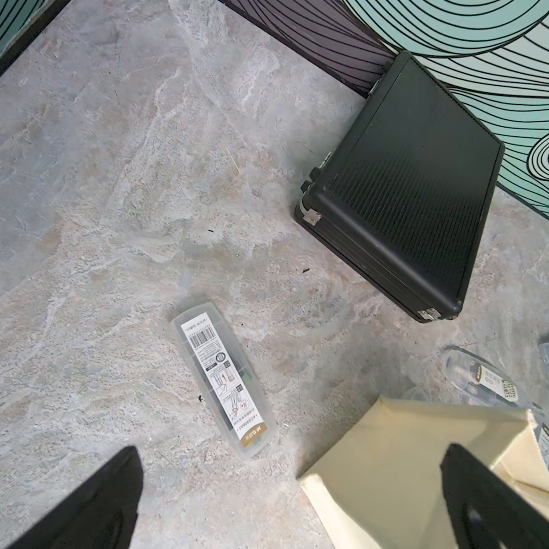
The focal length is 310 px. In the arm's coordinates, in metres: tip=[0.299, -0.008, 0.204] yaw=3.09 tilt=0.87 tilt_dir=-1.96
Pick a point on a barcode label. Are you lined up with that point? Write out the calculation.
Barcode label: at (204, 334)
Where the gripper would land, going straight down: (208, 416)
Gap right in the picture ≈ -0.011 m
Gap up in the picture ≈ 0.065 m
Picture right, in the arm's axes = (cos(yaw), sin(yaw)) = (cos(3.09), sin(3.09)) = (-0.999, 0.052)
Picture up, in the arm's axes = (-sin(yaw), cos(yaw)) = (-0.052, -0.999)
Move = gap right × picture right + gap up × picture up = -0.011 × (-0.999, 0.052) + 0.065 × (-0.052, -0.999) = (0.008, -0.066) m
Target = tip + move = (0.299, -0.008) + (0.008, -0.066) = (0.307, -0.074) m
Length of the move = √(0.008² + (-0.066)²) = 0.066 m
Lined up (within 0.02 m)? 0.066 ≥ 0.02, so no
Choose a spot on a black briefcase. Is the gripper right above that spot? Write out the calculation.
Black briefcase: at (393, 204)
Where the gripper would land, going straight down: (208, 416)
Gap right in the picture ≈ 0.178 m
Gap up in the picture ≈ 0.204 m
Picture right, in the arm's axes = (cos(yaw), sin(yaw)) = (cos(3.09), sin(3.09)) = (-0.999, 0.052)
Picture up, in the arm's axes = (-sin(yaw), cos(yaw)) = (-0.052, -0.999)
Move = gap right × picture right + gap up × picture up = 0.178 × (-0.999, 0.052) + 0.204 × (-0.052, -0.999) = (-0.188, -0.195) m
Target = tip + move = (0.299, -0.008) + (-0.188, -0.195) = (0.111, -0.203) m
Length of the move = √((-0.188)² + (-0.195)²) = 0.271 m
Lined up (within 0.02 m)? 0.271 ≥ 0.02, so no
